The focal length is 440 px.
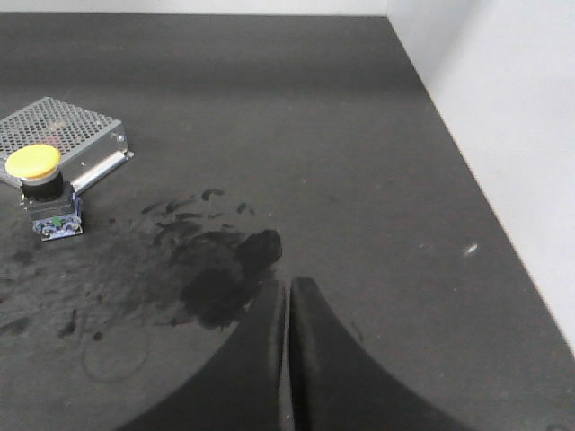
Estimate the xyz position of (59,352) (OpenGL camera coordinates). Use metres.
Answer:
(-0.156, -0.103, -0.307)

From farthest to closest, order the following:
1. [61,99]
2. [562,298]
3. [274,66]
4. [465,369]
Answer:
[274,66]
[61,99]
[562,298]
[465,369]

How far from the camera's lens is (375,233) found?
39.8 cm

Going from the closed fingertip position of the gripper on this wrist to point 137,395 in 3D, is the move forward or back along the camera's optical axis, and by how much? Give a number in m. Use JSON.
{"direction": "forward", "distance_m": 0.165}

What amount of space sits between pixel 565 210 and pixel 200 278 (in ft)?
0.917

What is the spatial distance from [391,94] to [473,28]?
14.1 cm

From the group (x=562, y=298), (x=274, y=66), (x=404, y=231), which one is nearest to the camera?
(x=562, y=298)

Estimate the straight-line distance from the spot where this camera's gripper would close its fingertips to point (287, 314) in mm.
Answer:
76

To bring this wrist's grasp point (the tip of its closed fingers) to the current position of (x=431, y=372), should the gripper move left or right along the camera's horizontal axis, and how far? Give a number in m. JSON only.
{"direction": "right", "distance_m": 0.097}

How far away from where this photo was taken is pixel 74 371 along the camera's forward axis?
0.972 ft

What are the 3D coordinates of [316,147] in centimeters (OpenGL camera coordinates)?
(3.3, 6.1, -49.8)

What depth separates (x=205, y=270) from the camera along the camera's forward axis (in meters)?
0.363

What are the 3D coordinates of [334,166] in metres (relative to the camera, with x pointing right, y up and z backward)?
(0.051, 0.038, -0.472)

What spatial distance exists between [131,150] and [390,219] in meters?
0.285

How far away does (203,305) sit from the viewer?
1.105 feet

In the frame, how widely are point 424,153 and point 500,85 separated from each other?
105 mm

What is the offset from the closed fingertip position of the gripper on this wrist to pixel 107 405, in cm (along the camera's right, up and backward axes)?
(-11.3, -9.8, -16.0)

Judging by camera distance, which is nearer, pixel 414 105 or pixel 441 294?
pixel 441 294

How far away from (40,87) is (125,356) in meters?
0.441

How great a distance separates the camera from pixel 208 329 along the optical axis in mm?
322

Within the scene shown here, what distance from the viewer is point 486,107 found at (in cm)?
44.3

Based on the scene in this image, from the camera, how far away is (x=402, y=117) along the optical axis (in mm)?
552

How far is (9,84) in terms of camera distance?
1.950 feet

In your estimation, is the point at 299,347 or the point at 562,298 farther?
the point at 562,298

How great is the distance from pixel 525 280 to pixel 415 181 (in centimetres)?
14.0

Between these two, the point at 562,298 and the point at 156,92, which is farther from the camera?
the point at 156,92

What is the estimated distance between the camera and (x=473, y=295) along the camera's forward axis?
34.9cm
